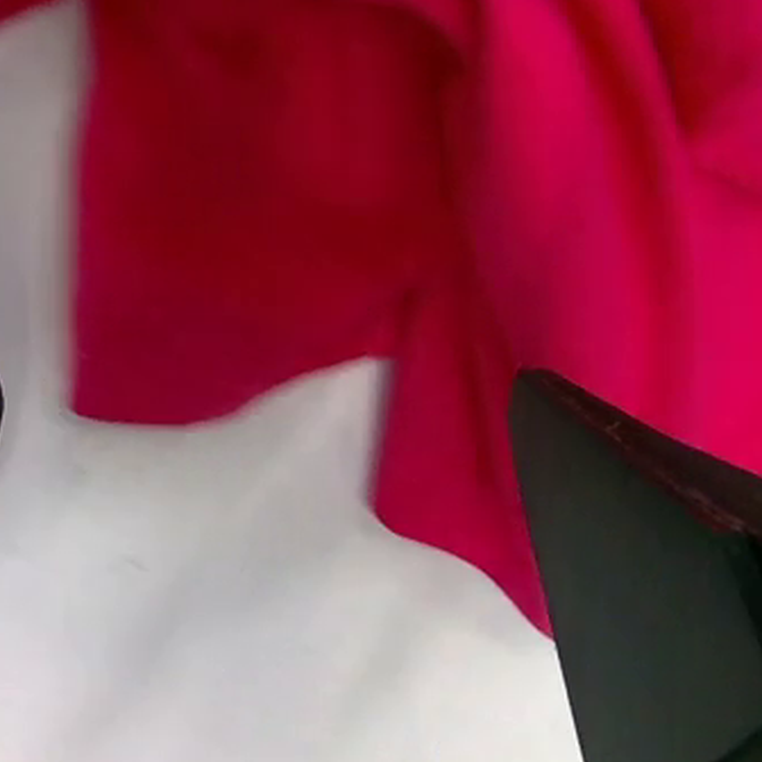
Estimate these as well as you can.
Tell me whether the cloth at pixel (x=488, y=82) is left or right of the end effector. right
distance from camera to the cloth, in cm? 12.7
